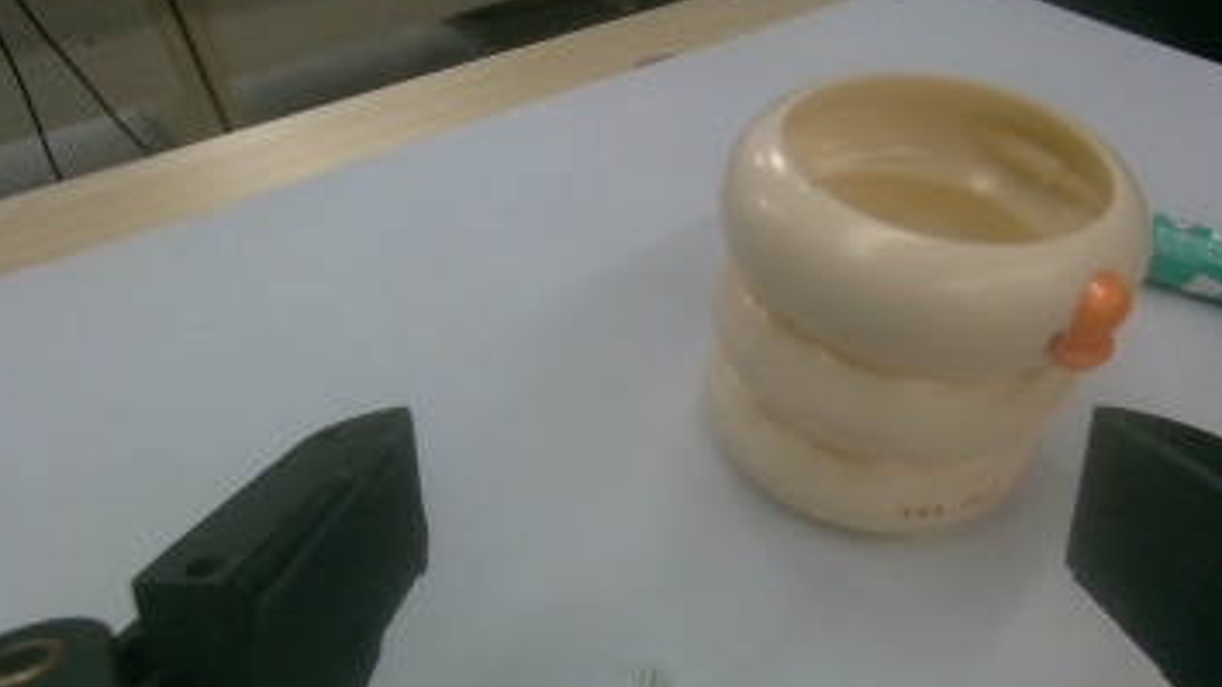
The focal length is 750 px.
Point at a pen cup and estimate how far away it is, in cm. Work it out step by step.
Position in the image: (937, 212)
Edge pixels: (908, 530), (947, 80)
Size in the image = √((947 - 908)² + (530 - 80)²) = 452 px
True size ≈ 12.4 cm
Distance from the camera = focal length × true size / size in the image = 750 × 12.4 / 452 = 20.6 cm
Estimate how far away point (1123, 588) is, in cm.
8.5
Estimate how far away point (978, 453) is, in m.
0.19
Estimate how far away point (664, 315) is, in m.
0.28
